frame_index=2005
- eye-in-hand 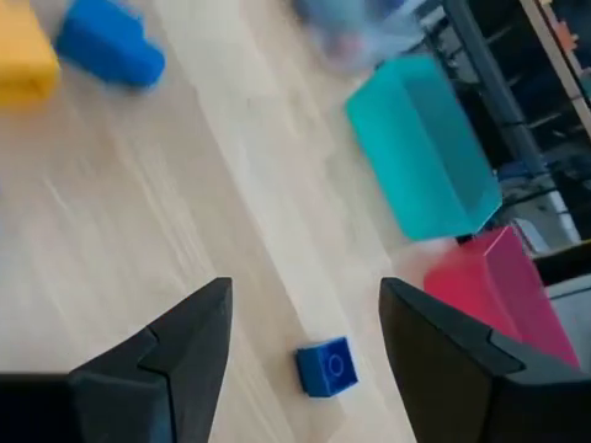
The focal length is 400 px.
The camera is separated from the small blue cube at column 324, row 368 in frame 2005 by 254 mm.
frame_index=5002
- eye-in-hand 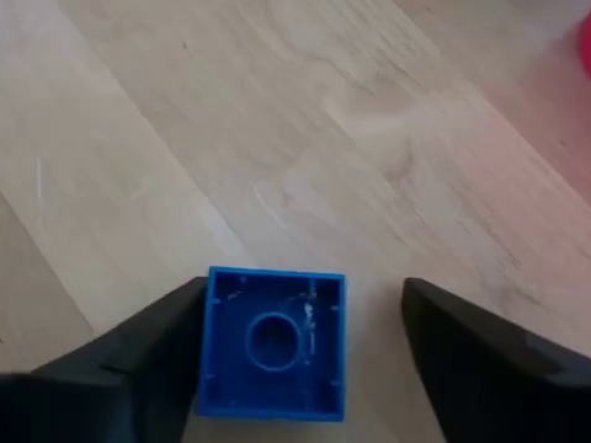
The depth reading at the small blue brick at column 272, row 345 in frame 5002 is 92 mm.
